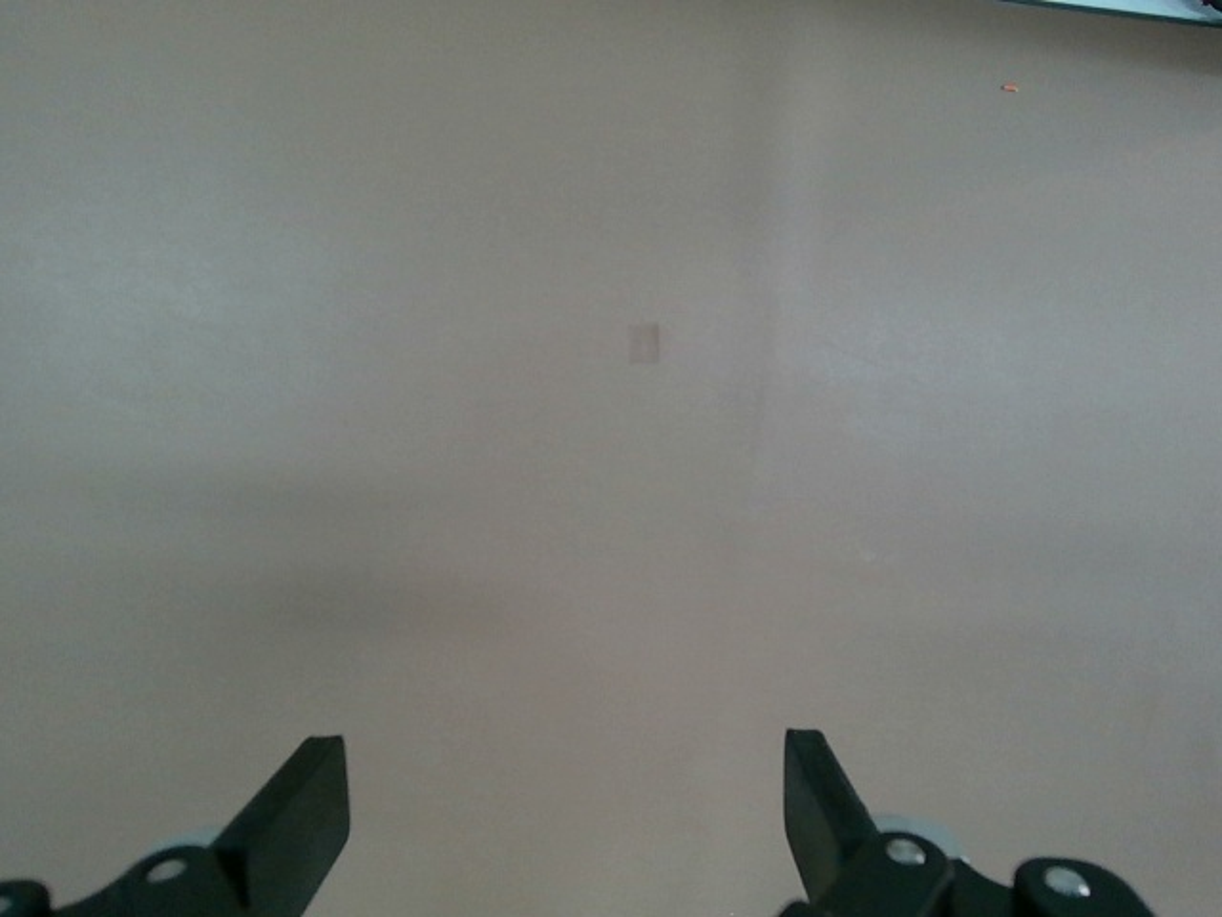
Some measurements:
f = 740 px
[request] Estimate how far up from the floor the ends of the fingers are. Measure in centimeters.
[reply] 40.5 centimeters.
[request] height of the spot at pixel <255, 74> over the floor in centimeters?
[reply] 0.0 centimeters.
